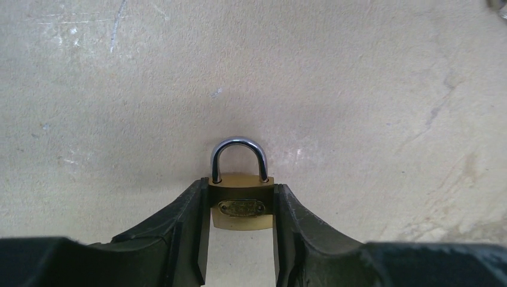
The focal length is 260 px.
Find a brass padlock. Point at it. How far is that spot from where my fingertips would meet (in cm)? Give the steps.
Where the fingertips would meet: at (243, 188), depth ≈ 14.8 cm
Brass padlock: at (240, 191), depth ≈ 13.7 cm
Forward = object depth - fingertip depth = 13.7 - 14.8 = -1.1 cm
Right of the fingertips ≈ -0.1 cm
Down from the fingertips ≈ 0.0 cm
Distance = √(forward² + right² + down²) = √((-1.1)² + (-0.1)² + 0.0²) = 1.1 cm
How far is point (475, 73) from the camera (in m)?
0.173
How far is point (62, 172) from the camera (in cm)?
14.2
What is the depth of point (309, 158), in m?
0.171
